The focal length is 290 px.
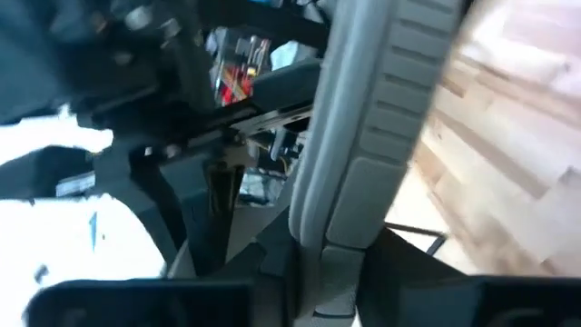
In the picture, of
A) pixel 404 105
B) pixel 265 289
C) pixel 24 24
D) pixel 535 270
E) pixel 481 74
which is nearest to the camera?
pixel 265 289

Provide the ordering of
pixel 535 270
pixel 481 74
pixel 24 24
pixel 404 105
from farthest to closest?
pixel 481 74 → pixel 535 270 → pixel 24 24 → pixel 404 105

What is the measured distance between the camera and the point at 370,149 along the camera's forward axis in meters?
0.065

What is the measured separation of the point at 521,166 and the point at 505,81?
117 mm

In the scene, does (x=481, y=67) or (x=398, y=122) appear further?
(x=481, y=67)

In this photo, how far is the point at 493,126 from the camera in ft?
1.219

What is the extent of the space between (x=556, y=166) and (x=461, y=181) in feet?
0.385

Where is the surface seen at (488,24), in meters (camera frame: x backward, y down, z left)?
(-0.413, -0.202, -0.278)

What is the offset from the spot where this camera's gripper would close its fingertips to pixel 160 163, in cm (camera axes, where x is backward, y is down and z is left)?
(-3.8, -2.1, 7.7)

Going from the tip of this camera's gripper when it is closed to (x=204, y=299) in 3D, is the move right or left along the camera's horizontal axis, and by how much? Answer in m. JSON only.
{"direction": "left", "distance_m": 0.021}

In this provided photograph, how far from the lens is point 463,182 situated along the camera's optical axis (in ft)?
1.308

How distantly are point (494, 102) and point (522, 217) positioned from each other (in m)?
0.154

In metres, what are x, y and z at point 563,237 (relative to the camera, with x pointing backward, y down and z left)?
(-0.273, 0.067, -0.253)

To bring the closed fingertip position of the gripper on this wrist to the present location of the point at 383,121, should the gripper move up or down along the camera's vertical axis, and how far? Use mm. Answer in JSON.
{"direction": "up", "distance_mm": 29}

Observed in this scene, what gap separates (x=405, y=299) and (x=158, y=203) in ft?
0.428

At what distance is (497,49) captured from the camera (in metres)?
0.389

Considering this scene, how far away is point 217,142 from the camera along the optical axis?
0.146 metres

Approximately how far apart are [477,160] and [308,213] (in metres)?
0.392

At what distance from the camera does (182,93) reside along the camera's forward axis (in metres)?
0.141

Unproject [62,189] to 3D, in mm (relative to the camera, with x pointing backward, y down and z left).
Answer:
(-161, 13, 128)

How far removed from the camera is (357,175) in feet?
0.222

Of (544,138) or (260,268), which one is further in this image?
(544,138)

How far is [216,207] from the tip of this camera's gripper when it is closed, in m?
0.062

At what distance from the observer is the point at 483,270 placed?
1.122 feet

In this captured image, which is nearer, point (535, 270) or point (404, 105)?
point (404, 105)

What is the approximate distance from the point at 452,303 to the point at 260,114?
0.123 meters

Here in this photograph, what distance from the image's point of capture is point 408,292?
0.169ft
